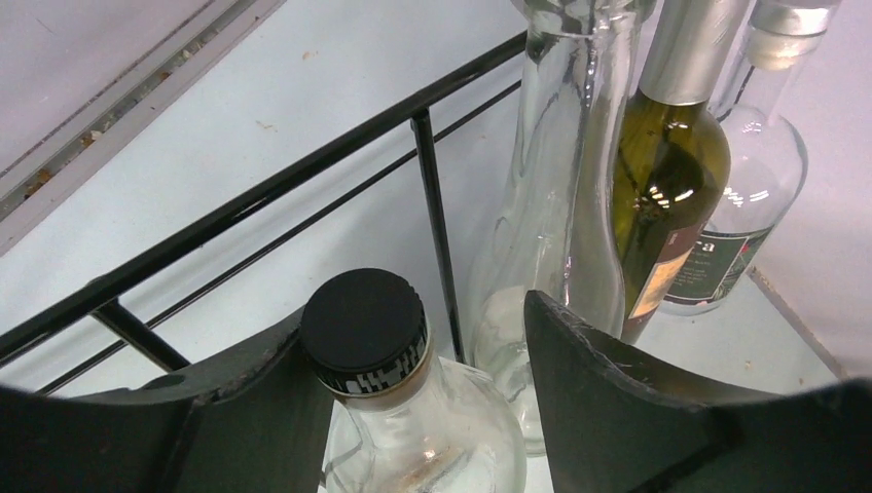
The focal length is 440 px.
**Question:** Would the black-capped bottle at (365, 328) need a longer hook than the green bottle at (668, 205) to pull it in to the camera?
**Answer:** no

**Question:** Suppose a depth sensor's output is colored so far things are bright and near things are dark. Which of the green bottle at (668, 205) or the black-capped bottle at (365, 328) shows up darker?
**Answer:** the black-capped bottle

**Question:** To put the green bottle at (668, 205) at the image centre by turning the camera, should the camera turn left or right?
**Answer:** right

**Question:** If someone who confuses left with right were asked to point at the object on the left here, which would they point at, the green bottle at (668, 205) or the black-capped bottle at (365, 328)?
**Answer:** the green bottle

